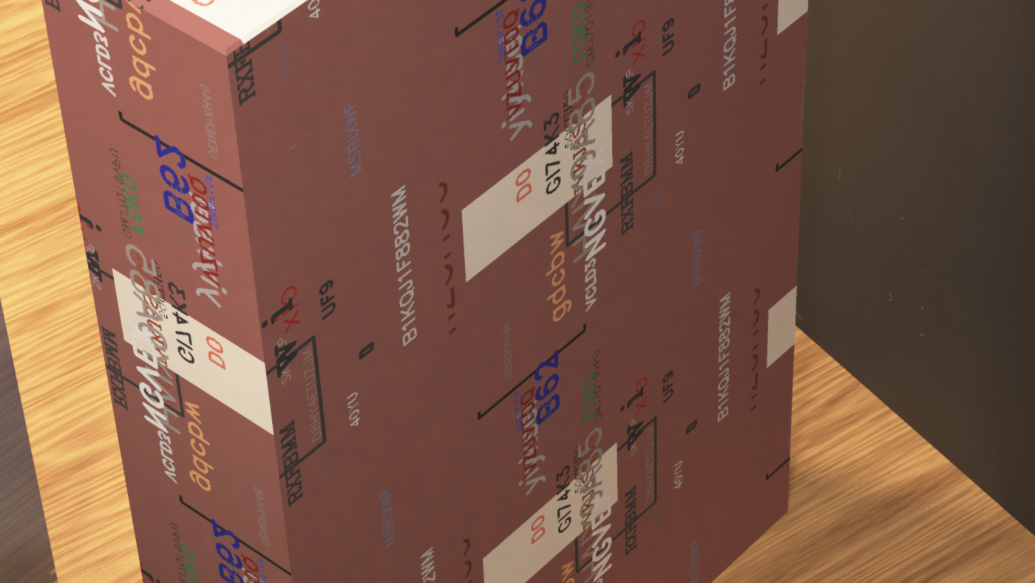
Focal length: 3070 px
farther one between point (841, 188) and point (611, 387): Point (841, 188)
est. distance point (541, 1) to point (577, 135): 4.6 cm
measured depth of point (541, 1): 66.5 cm
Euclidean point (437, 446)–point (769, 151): 12.6 cm
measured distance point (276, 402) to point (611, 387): 13.6 cm
